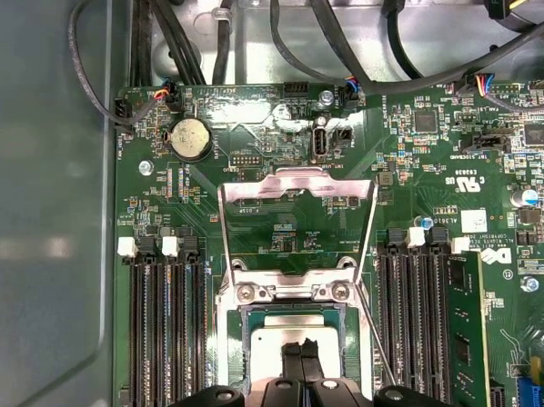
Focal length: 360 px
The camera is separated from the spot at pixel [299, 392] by 108 millimetres.
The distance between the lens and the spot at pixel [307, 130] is 189 millimetres.
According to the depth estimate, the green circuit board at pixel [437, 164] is 187 millimetres from the camera.
